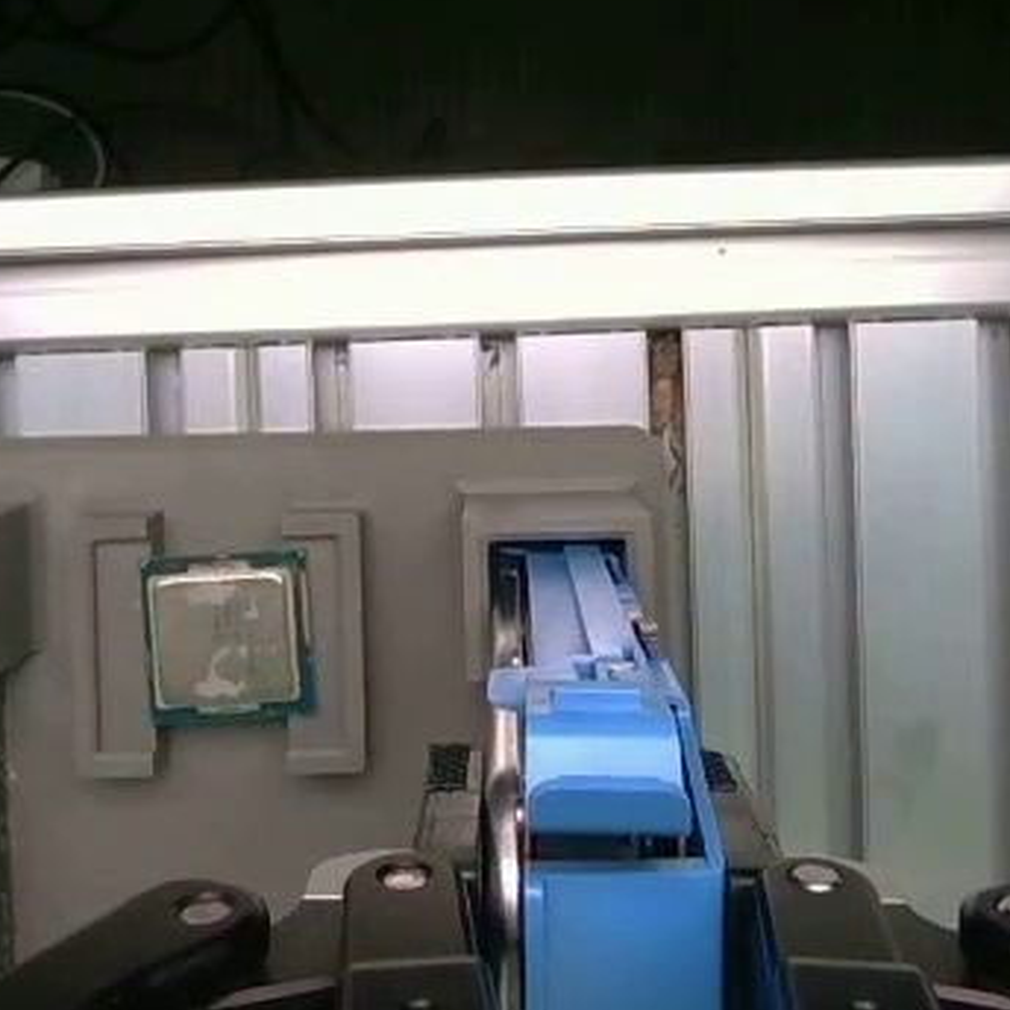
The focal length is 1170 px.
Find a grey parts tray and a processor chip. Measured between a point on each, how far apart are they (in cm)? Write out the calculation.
Grey parts tray: pixel (368, 480), depth ≈ 26.8 cm
Processor chip: pixel (224, 635), depth ≈ 25.6 cm
Difference in the image plane ≈ 4.5 cm
Depth difference = 26.8 - 25.6 = 1.2 cm
Distance = √(difference in the image plane² + depth difference²) = √(4.5² + 1.2²) = 4.7 cm
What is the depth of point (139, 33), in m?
1.095
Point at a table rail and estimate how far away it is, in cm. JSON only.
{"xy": [521, 259], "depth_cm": 27.7}
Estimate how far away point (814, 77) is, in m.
1.103
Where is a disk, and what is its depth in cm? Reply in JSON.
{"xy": [600, 756], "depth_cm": 12.3}
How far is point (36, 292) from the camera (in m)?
0.275
